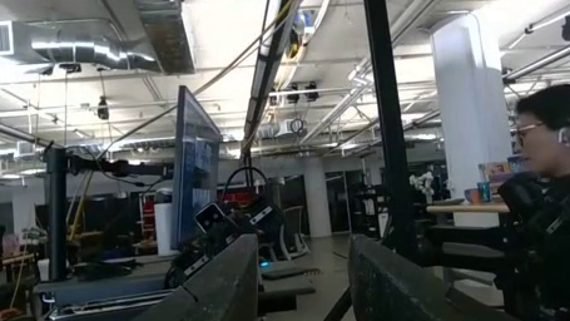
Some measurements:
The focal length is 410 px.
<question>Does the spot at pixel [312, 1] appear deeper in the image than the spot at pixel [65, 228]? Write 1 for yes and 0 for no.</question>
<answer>1</answer>
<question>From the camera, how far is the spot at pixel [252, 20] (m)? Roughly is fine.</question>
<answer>I'd estimate 3.3 m.</answer>
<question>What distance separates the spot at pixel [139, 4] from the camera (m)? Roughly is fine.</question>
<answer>The spot at pixel [139, 4] sits about 2.6 m away.</answer>
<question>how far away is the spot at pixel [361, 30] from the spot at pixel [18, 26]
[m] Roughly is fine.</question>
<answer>Roughly 2.7 m.</answer>
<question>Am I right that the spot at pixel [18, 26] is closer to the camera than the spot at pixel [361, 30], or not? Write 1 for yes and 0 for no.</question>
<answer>1</answer>
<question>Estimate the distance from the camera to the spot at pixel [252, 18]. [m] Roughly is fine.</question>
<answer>Close to 3.2 m.</answer>
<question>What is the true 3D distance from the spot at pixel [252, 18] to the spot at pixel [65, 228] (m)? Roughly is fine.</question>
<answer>approx 2.5 m</answer>
